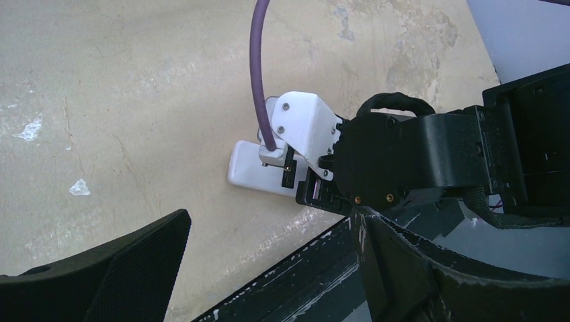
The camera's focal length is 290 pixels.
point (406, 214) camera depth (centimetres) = 45
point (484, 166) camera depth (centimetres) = 15
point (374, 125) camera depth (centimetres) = 16
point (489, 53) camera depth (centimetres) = 66
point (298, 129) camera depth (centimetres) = 22
